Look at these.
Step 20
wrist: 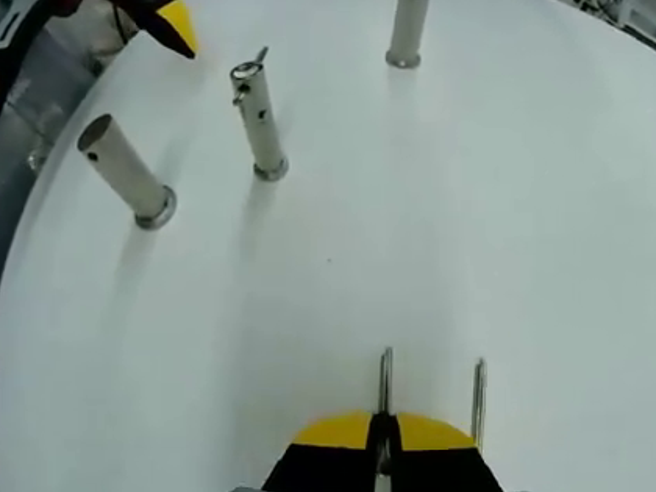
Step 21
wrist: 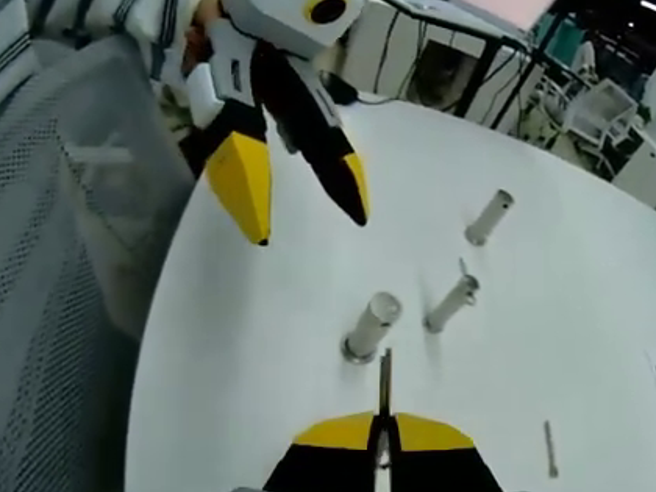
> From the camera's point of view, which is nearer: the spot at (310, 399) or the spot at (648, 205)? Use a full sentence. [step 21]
For the spot at (310, 399) versus the spot at (648, 205), closer to the camera is the spot at (310, 399).
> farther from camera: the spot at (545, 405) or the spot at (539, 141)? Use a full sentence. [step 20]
Of the spot at (545, 405) and the spot at (539, 141), the one farther from the camera is the spot at (539, 141).
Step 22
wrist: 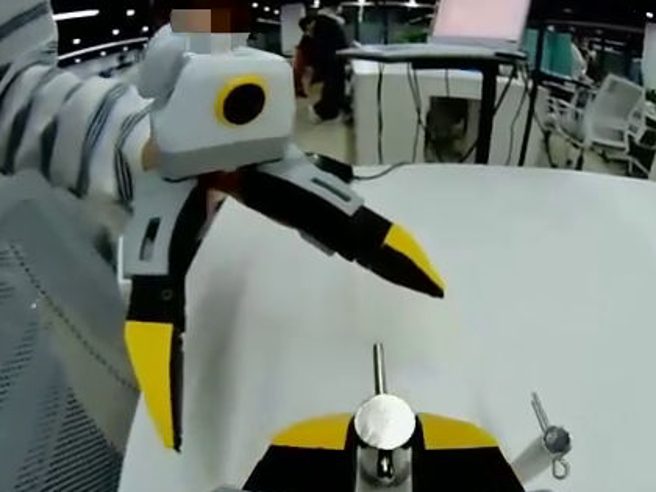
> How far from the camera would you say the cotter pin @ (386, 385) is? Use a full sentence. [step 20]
The cotter pin @ (386, 385) has a depth from the camera of 0.121 metres.
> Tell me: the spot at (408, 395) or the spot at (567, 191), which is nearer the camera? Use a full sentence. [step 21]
When the spot at (408, 395) and the spot at (567, 191) are compared by distance to the camera, the closer is the spot at (408, 395).
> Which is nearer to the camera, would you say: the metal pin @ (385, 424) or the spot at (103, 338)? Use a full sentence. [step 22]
From the camera's viewpoint, the closer of the metal pin @ (385, 424) and the spot at (103, 338) is the metal pin @ (385, 424).
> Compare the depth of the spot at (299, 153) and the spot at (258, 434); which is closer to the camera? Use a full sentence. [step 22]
When the spot at (299, 153) and the spot at (258, 434) are compared by distance to the camera, the closer is the spot at (258, 434).
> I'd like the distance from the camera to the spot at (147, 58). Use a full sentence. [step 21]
From the look of it, the spot at (147, 58) is 0.208 metres from the camera.
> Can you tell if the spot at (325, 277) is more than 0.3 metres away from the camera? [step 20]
No
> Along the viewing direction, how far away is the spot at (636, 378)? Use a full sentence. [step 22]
The camera sees the spot at (636, 378) at a depth of 0.142 metres.
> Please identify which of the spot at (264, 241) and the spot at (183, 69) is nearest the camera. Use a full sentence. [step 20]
Of the spot at (183, 69) and the spot at (264, 241), the one nearer the lens is the spot at (264, 241).
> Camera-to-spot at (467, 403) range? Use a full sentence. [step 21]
In camera coordinates, the spot at (467, 403) has a depth of 0.212 metres.
